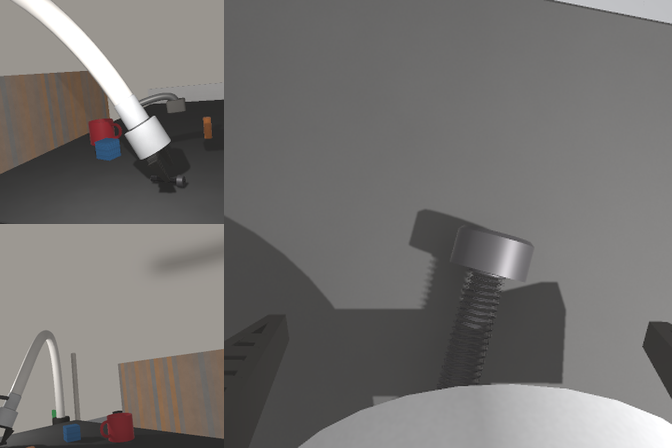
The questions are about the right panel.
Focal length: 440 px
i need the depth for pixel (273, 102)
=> approximately 13.7 cm
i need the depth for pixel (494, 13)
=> approximately 14.5 cm
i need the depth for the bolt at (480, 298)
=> approximately 12.5 cm
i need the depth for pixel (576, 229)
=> approximately 14.5 cm
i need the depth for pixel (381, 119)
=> approximately 14.0 cm
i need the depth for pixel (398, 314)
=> approximately 13.8 cm
